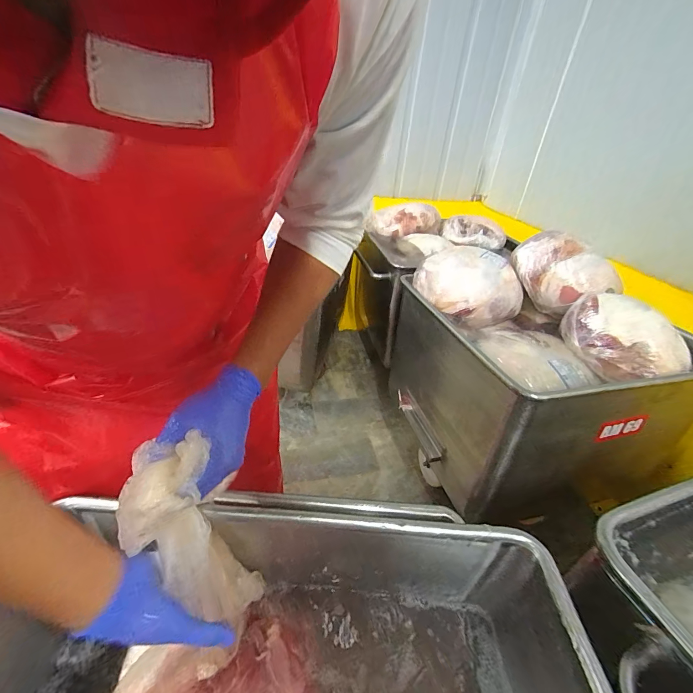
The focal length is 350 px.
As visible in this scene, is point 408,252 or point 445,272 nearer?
point 445,272

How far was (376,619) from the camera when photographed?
524 mm

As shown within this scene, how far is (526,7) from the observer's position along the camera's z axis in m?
1.63

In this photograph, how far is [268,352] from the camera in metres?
0.40

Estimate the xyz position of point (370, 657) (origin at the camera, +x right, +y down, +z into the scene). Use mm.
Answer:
(33, 435, 484)

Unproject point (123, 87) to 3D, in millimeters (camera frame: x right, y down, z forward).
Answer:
(-79, -92, 123)

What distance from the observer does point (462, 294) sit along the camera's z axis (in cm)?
97.2

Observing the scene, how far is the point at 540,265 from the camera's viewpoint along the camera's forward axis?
3.320 feet

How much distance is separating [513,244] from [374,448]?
1128 millimetres

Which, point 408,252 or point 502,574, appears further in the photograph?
point 408,252

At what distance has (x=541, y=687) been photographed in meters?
0.40

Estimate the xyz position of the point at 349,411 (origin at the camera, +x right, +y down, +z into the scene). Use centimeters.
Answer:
(1.3, 29.2, 154.2)

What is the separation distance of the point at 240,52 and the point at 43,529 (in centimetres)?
38.6

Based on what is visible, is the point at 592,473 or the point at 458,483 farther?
the point at 592,473

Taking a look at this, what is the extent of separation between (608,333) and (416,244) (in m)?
0.86

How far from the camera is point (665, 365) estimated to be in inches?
30.75

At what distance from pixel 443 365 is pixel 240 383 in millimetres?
704

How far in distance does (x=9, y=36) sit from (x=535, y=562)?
0.59m

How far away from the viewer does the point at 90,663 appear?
45.8 centimetres

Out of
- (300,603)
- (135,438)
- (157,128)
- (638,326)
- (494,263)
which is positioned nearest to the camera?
(157,128)

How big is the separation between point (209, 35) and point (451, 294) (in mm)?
914

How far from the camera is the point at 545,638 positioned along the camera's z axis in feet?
1.31

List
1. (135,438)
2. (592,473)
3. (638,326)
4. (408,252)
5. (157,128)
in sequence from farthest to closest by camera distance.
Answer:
1. (408,252)
2. (592,473)
3. (638,326)
4. (135,438)
5. (157,128)
